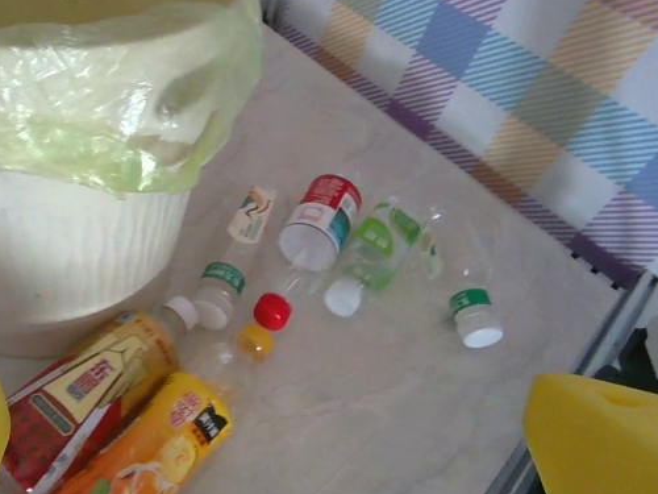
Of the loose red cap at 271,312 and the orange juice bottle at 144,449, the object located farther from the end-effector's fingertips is the loose red cap.
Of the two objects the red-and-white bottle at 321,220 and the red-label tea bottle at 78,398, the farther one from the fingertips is the red-and-white bottle.
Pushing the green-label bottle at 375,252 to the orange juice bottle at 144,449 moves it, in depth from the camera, closer
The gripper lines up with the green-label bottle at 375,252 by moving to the right.
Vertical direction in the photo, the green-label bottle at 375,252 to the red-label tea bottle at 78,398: down.
